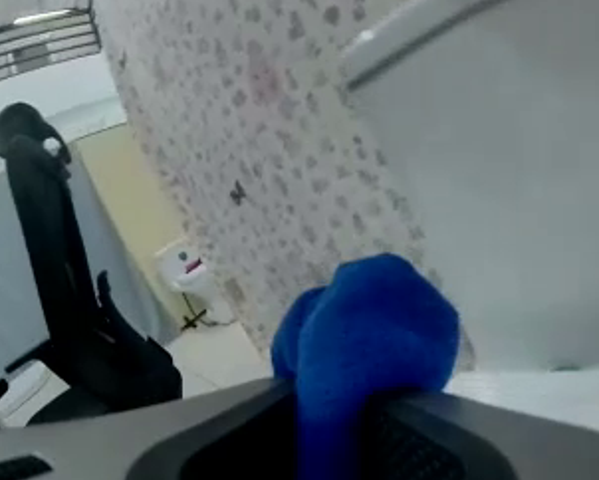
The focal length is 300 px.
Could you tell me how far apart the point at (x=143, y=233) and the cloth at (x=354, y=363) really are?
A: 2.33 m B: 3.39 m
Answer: A
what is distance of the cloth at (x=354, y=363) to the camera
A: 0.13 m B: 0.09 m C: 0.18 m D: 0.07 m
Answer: B
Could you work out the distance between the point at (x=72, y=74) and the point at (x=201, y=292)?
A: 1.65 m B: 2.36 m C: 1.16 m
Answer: B
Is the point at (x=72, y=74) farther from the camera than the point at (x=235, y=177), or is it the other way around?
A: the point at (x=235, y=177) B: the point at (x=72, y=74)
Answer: B
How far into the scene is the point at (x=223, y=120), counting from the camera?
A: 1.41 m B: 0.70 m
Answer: B
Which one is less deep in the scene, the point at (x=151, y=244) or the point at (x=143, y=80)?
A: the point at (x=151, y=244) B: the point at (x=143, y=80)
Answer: B
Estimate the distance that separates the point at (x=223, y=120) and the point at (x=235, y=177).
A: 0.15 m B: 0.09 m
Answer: A
